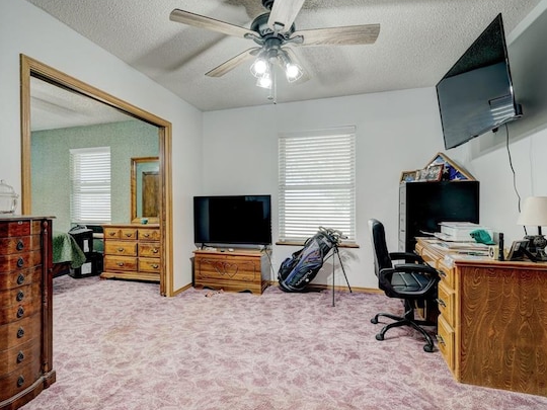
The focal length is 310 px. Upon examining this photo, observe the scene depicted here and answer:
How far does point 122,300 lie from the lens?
11.8ft

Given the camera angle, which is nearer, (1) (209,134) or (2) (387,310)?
(2) (387,310)

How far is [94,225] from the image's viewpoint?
17.2ft

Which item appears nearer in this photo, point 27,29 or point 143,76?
point 27,29

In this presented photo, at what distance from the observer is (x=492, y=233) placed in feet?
9.18

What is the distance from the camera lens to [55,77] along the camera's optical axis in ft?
7.31

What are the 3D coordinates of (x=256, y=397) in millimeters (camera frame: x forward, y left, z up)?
(1836, 104, -1156)

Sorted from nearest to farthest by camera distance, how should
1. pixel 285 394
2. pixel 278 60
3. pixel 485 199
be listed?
pixel 285 394 < pixel 278 60 < pixel 485 199

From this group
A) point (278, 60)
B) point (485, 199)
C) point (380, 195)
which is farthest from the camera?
point (380, 195)

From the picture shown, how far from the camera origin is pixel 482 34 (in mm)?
2226

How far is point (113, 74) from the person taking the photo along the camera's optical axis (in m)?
2.84

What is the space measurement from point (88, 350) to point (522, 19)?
4254mm

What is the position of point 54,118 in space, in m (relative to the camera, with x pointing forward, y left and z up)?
(4.75, 3.55, 1.39)

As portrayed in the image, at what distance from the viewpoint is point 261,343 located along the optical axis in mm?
2528

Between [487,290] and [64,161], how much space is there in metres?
6.25

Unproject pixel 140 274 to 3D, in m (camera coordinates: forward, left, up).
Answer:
(4.42, 1.98, -1.04)

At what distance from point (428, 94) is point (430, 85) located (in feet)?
0.34

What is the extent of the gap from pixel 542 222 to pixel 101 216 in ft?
18.6

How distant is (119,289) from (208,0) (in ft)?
11.8

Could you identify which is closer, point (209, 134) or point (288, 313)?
point (288, 313)

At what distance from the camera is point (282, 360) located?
2.27 meters

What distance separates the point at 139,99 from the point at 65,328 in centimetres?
237

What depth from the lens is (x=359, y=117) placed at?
407 cm
